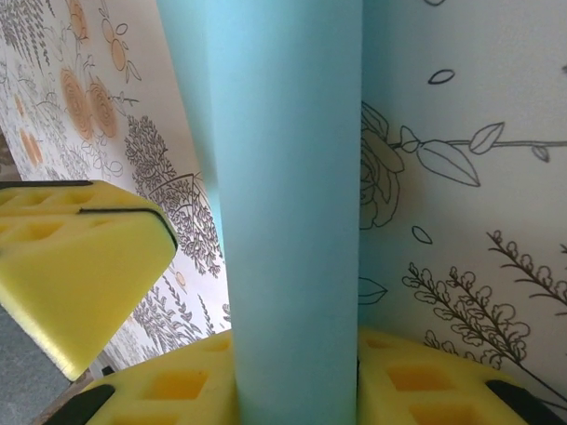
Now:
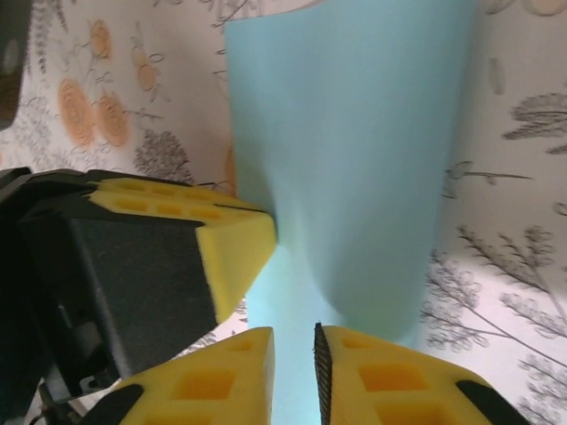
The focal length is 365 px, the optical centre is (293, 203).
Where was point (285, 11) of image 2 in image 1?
out of view
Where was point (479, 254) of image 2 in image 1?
[527, 278]
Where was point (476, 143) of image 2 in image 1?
[512, 90]
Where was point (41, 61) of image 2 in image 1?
[44, 53]
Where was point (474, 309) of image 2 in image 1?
[521, 362]
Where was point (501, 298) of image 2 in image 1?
out of view
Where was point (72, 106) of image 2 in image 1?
[73, 98]
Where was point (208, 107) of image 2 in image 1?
[173, 81]
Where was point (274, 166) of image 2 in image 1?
hidden
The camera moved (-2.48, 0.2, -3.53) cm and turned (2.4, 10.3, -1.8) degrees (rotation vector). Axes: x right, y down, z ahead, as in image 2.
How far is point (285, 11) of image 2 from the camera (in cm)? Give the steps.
In image 1: out of view, so can't triangulate
Depth ≈ 11.5 cm
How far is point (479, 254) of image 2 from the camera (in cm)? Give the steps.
In image 1: (527, 278)
Lens distortion: small
With the camera's turn undone = (527, 278) rotated by (-2.4, -10.3, 1.8) degrees = (442, 292)
Parallax in y = 292 - 254 = 38 px
Pixels from centre = 292 - 203 = 89 px
Depth = (focal length * move down - pixels from centre * move ahead) / parallax = (365 * 0.2 - 89 * (-3.53)) / 38 = (73 - (-314.17)) / 38 = 387.17 / 38 = 10.2 cm
